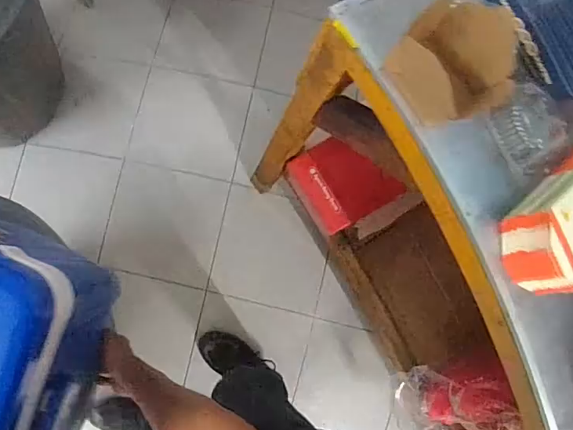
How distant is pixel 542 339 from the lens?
53.9 centimetres

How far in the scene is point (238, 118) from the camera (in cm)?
134.9

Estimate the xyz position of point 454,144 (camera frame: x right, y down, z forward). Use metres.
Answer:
(0.202, -0.090, 0.552)

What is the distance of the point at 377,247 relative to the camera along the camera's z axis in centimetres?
114.7

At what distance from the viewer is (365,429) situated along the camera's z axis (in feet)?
4.11

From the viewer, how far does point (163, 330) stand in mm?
1192

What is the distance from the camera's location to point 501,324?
1.848ft

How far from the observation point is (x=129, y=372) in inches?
22.23

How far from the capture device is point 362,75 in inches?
22.83

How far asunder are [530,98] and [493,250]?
0.668 feet

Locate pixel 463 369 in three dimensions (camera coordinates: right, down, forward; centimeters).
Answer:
(45.2, 35.4, 109.8)

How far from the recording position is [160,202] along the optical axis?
126.4cm

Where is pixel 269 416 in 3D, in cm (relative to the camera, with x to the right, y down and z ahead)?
(-1.9, 28.5, 64.8)
